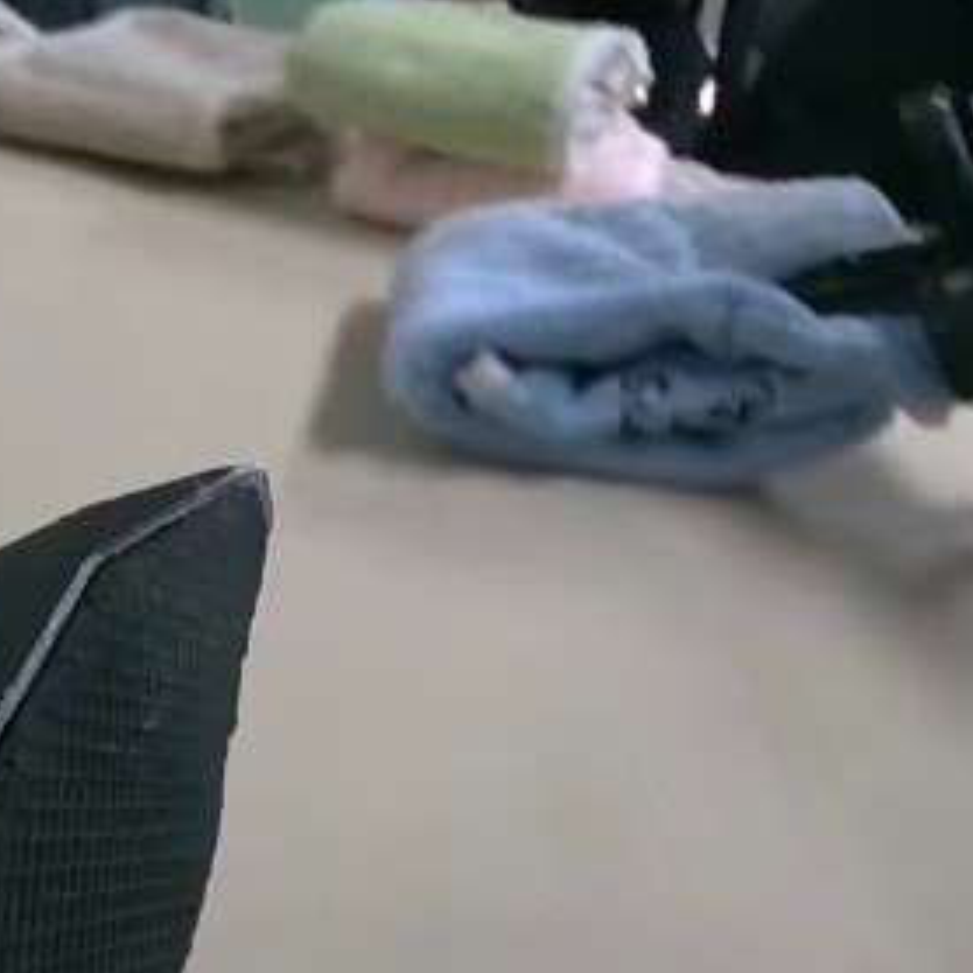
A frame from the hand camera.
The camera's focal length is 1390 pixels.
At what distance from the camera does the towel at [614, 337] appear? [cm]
38.6 centimetres.

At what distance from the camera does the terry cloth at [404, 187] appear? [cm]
55.8 centimetres.

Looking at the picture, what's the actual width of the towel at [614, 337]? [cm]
15.0 centimetres.

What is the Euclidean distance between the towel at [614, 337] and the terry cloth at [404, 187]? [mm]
204 millimetres.

